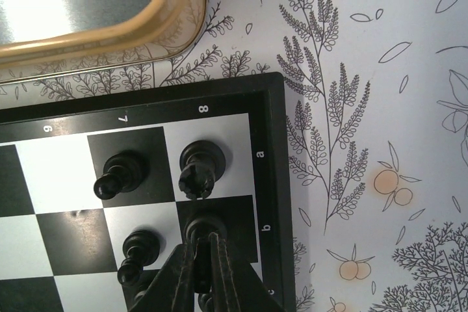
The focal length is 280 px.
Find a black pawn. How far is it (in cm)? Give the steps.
Location: (140, 246)
Opposite edges: (117, 276), (154, 234)
Size in the image = sqrt((154 - 117)^2 + (276 - 234)^2) = 56 px
Actual size ≈ 2.3 cm
Distance from the camera = focal length * actual size / size in the image = 280 * 2.3 / 56 = 11.5 cm
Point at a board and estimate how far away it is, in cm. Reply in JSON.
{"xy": [25, 236], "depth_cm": 12.5}
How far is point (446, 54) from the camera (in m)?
0.110
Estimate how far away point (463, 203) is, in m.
0.124
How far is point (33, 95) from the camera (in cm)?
12.5
